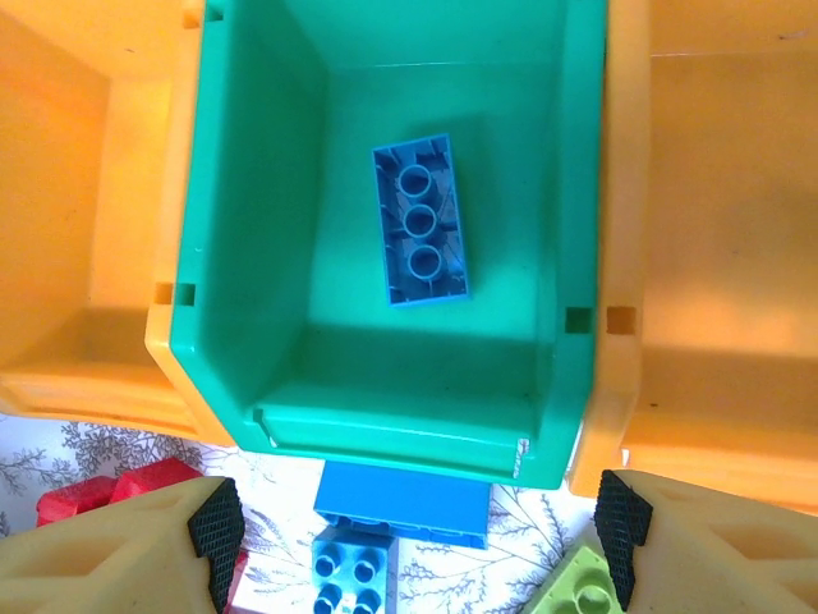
[request] Ignoring left-right and up-down, how far ahead of the fingers along the approach axis is the small blue lego at (353, 563)? Measure in cm.
[reply] 6.4
[request] What left-right and up-down translation of the end effector aligns it with the small blue plastic brick at (424, 256), leaving depth alone? Measure in cm. Count left and down as positive.
[reply] (-0.4, -0.8)
[request] Is the small blue lego at (353, 563) to the gripper's left or to its right?
[reply] left
[request] In this picture, how far from the camera is the small blue plastic brick at (424, 256)? Measure in cm.
[reply] 19.2
[request] in gripper frame, up/down to the small blue lego at (353, 563)? Measure in cm. Count down as positive.
[reply] +10.1
